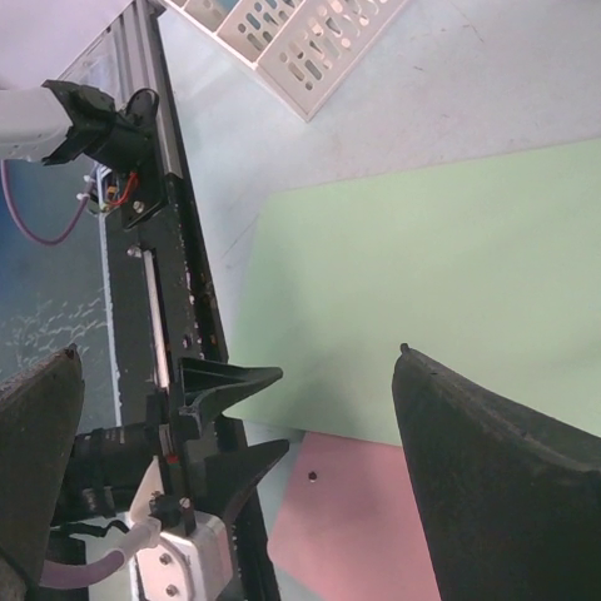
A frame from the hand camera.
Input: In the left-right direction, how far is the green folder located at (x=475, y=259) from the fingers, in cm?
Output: 16.9cm to the right
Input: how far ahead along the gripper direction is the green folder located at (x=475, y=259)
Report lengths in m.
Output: 0.184m
